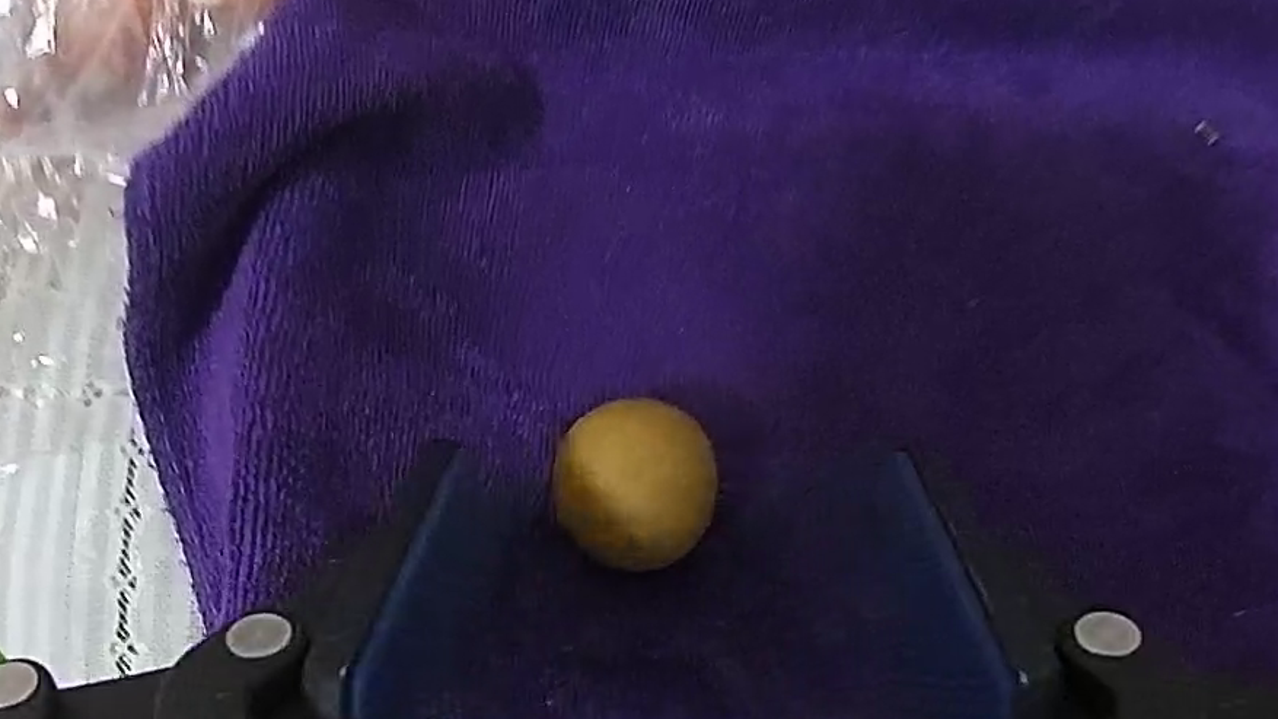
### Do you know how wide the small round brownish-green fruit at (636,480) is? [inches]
1.0 in

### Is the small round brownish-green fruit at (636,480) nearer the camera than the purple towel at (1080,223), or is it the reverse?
the small round brownish-green fruit

